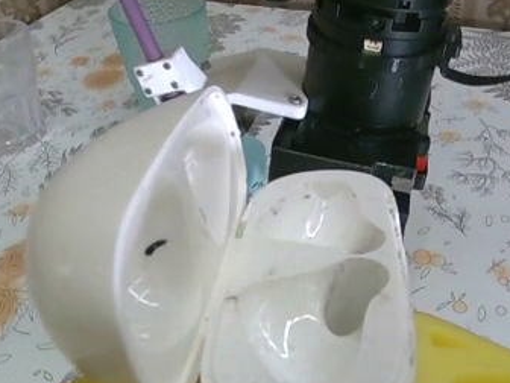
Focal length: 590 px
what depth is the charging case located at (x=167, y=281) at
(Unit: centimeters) 5.8
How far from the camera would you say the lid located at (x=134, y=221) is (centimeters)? 5.3
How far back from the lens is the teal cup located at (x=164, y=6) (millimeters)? 498
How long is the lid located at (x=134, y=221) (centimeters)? 3.2
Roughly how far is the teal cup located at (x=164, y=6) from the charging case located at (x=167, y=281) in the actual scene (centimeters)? 46.8
